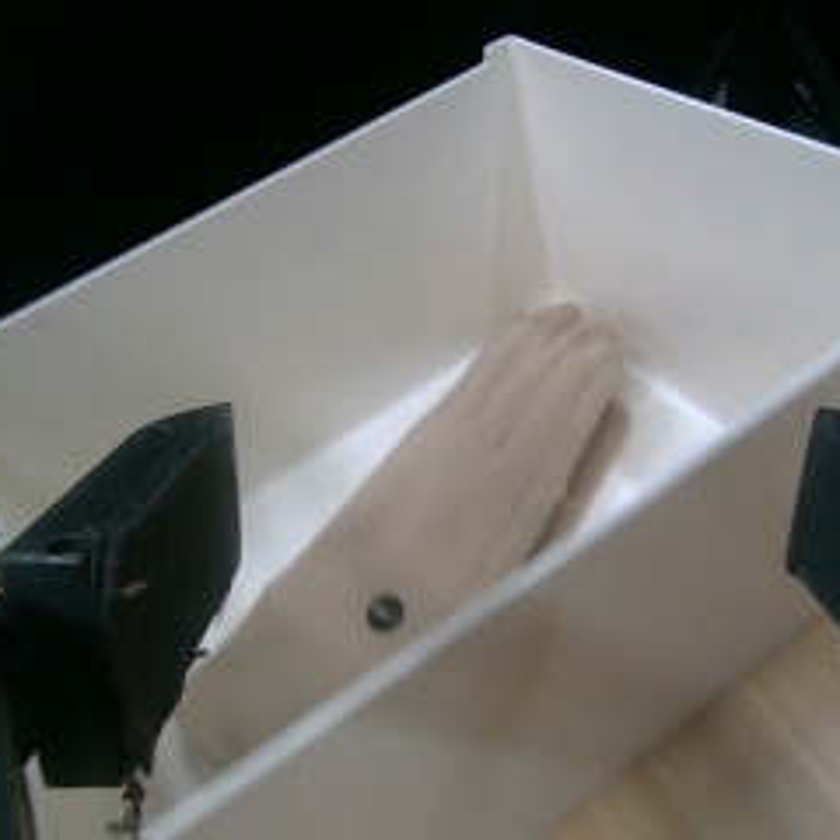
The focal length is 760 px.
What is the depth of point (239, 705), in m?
0.292
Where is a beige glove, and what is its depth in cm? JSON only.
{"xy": [439, 526], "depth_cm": 32.2}
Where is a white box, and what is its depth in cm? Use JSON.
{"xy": [778, 264], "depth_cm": 25.4}
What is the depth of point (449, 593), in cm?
30.3
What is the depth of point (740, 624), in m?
0.232
